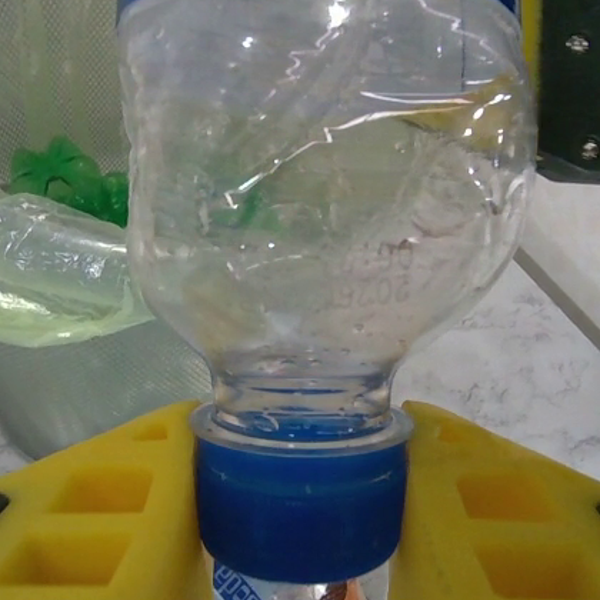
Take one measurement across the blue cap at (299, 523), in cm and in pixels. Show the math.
Actual size ≈ 1.4 cm
Endpoints: (298, 583), (301, 452)
Size in the image = √((301 - 298)² + (583 - 452)²) = 131 px
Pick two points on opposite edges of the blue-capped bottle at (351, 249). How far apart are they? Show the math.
Actual size ≈ 5.2 cm
Endpoints: (131, 260), (516, 242)
Size in the image = √((516 - 131)² + (260 - 242)²) = 385 px
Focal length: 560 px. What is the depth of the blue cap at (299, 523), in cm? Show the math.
Distance = focal length × actual size / size in the image = 560 × 1.4 / 131 = 6.0 cm
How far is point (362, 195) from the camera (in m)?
0.064
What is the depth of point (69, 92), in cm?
38.0
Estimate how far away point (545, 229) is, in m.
0.753
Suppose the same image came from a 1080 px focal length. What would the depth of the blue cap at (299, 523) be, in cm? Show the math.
Distance = focal length × actual size / size in the image = 1080 × 1.4 / 131 = 11.5 cm
